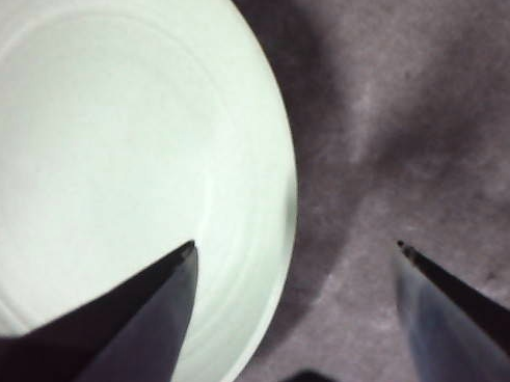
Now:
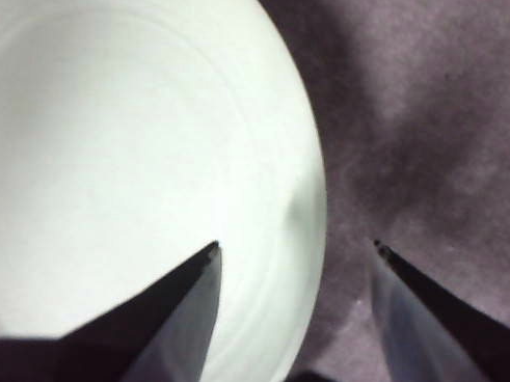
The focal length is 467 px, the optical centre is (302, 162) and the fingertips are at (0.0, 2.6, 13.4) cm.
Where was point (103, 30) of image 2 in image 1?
[101, 31]
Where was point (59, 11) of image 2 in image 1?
[61, 14]
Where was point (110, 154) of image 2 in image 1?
[107, 144]
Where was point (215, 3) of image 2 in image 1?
[201, 9]
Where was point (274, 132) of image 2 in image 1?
[254, 125]
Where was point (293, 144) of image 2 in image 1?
[270, 138]
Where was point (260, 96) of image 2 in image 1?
[241, 92]
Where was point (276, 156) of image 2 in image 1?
[256, 147]
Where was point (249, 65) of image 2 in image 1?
[232, 65]
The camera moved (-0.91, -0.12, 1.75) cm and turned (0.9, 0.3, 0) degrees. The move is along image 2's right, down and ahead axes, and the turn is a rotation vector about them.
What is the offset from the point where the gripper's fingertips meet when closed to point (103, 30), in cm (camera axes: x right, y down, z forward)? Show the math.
Match in image 1: (101, 31)
Lens distortion: small
Without the rotation = (101, 31) rotated by (-0.9, -0.3, 0) degrees = (99, 39)
Shift in y = 39 - 30 = 9 px, too small to triangulate
Estimated depth ≈ 17.8 cm
Right of the camera = (x - centre x) * depth / focal length = (103 - 302) * 17.8 / 467 = -7.6 cm
Down from the camera = (y - centre y) * depth / focal length = (30 - 162) * 17.8 / 467 = -5.0 cm
From the fingertips = (right, down, depth) - fingertips = (-7.6, -5.0, 17.8) - (0.0, 2.6, 13.4) = (-7.6, -7.6, 4.4) cm
Between the fingers? no
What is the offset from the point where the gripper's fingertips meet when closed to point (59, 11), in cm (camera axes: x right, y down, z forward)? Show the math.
Match in image 1: (61, 14)
Lens distortion: small
Without the rotation = (61, 14) rotated by (-0.9, -0.3, 0) degrees = (59, 22)
Shift in y = 22 - 11 = 11 px
Pixels from centre = 22 - 162 = -140 px
Depth = (focal length * move down - pixels from centre * move ahead) / shift = (467 * (-0.12) - (-140) * 1.75) / 11 = (-56.04 - (-245)) / 11 = 188.96 / 11 = 17.2 cm
Right of the camera = (x - centre x) * depth / focal length = (59 - 302) * 17.2 / 467 = -8.9 cm
Down from the camera = (y - centre y) * depth / focal length = (11 - 162) * 17.2 / 467 = -5.6 cm
From the fingertips = (right, down, depth) - fingertips = (-8.9, -5.6, 17.2) - (0.0, 2.6, 13.4) = (-8.9, -8.2, 3.8) cm
Between the fingers? no
